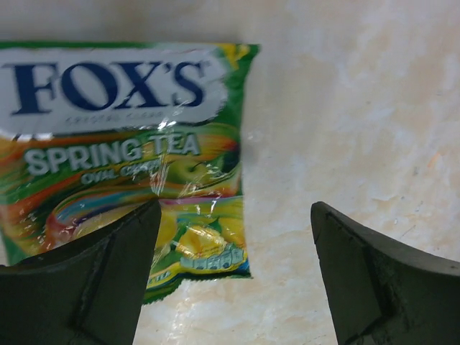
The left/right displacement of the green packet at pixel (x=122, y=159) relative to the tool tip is 5 centimetres left.
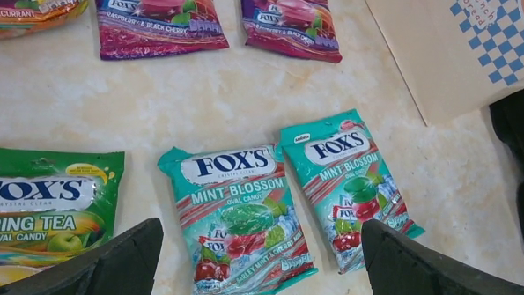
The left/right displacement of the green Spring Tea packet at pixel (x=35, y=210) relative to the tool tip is 17 centimetres left.
